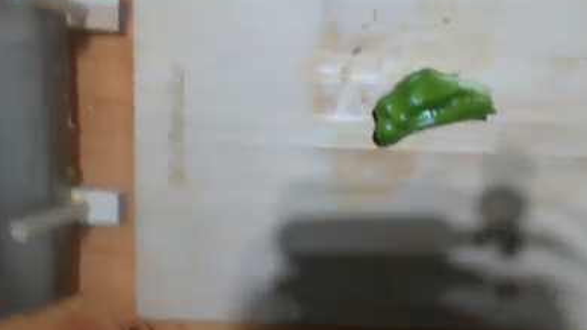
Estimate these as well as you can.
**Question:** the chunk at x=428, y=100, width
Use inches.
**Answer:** 1.3 in

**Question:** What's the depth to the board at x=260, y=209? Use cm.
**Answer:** 42.4 cm

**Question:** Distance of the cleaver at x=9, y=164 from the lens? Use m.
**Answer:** 0.373 m

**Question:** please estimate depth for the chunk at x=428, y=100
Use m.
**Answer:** 0.390 m

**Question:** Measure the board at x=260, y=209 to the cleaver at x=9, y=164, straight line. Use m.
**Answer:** 0.145 m

